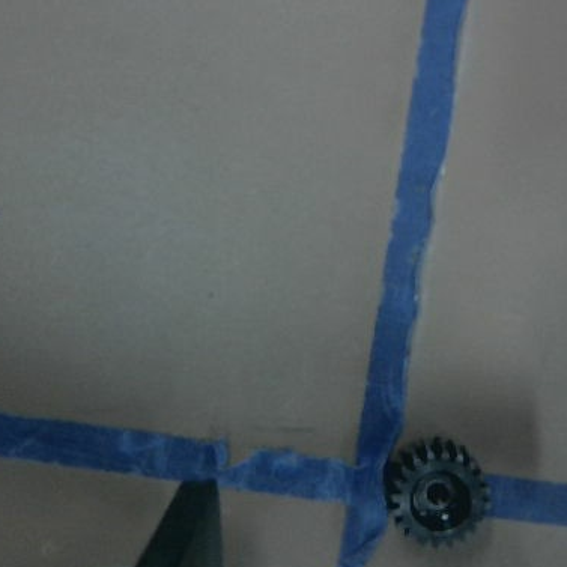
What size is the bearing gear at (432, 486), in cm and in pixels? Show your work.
True span ≈ 2.2 cm
Endpoints: (412, 445), (459, 539)
Span in pixels = sqrt((459 - 412)^2 + (539 - 445)^2) = 105 px
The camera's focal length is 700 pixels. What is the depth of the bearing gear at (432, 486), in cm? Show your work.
Depth = focal length * true span / span in pixels = 700 * 2.2 / 105 = 14.7 cm
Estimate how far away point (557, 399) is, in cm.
16.3
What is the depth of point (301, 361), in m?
0.160
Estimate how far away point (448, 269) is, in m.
0.161
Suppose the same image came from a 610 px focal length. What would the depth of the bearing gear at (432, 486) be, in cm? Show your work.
Depth = focal length * true span / span in pixels = 610 * 2.2 / 105 = 12.8 cm
